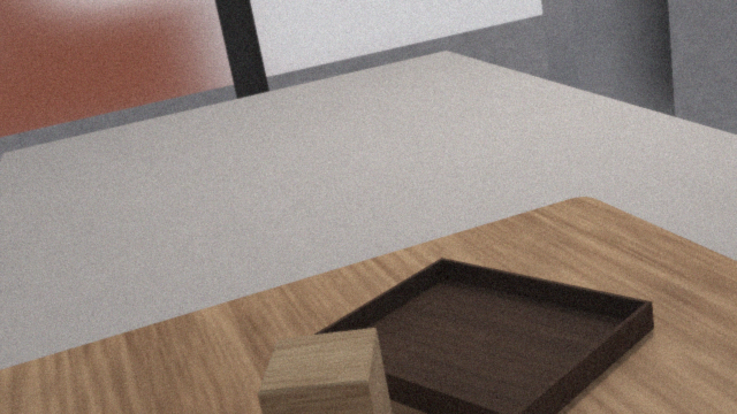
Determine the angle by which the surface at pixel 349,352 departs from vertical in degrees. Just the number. 90
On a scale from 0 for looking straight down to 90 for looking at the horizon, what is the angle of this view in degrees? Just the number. 71
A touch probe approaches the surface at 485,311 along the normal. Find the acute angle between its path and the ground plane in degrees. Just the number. 90
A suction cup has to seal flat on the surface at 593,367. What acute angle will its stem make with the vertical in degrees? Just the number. 90
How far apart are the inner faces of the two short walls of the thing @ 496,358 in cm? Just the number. 13.4
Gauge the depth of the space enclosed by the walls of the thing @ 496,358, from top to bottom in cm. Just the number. 1.3
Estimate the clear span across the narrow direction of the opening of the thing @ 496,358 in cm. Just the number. 11.2
